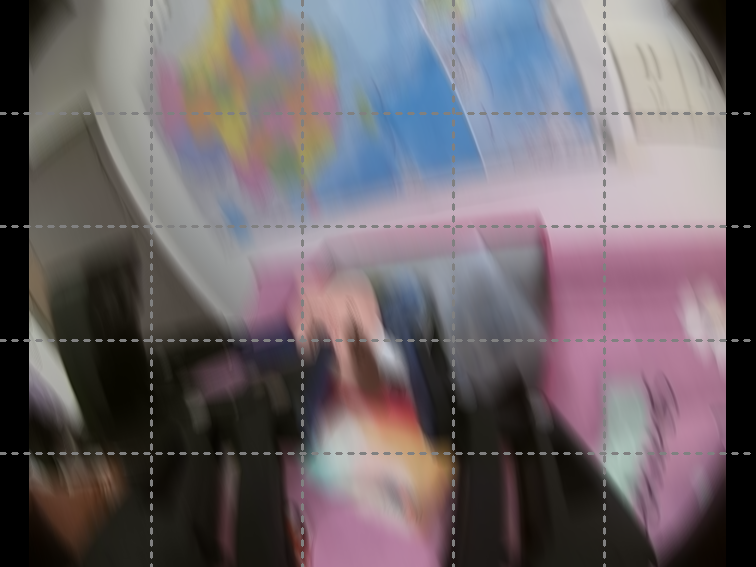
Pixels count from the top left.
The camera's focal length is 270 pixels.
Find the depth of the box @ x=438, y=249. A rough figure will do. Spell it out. Twenty-nine centimetres
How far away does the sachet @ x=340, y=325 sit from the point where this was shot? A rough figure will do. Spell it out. Thirteen centimetres
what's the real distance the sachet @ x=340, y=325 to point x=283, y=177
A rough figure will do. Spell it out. Thirty-six centimetres
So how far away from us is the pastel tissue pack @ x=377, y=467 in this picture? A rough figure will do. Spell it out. Sixteen centimetres
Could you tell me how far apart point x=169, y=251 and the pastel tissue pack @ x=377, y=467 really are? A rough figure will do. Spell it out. One hundred fifty-three centimetres
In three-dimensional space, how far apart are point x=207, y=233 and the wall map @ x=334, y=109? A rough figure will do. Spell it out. Seventy centimetres
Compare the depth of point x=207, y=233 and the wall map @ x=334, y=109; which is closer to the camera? The wall map @ x=334, y=109
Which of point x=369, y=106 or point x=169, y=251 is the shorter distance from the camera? Point x=369, y=106
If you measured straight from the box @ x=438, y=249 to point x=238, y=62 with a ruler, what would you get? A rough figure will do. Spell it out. Forty centimetres
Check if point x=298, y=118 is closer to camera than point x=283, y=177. Yes
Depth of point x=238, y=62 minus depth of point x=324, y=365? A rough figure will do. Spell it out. Eighteen centimetres
